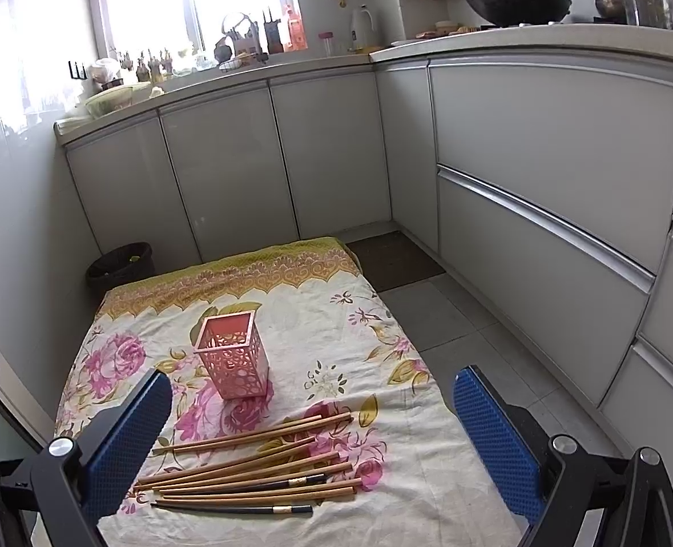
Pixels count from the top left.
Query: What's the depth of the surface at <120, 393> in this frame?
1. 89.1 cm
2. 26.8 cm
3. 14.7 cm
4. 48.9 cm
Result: 4. 48.9 cm
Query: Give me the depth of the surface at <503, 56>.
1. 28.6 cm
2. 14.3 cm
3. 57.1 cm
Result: 3. 57.1 cm
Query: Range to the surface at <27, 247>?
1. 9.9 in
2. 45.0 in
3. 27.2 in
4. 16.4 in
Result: 3. 27.2 in
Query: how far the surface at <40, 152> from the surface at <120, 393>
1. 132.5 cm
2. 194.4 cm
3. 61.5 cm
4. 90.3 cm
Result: 4. 90.3 cm
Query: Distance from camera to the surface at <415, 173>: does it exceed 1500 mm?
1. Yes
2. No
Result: 2. No
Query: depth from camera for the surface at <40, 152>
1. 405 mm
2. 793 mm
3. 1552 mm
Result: 2. 793 mm
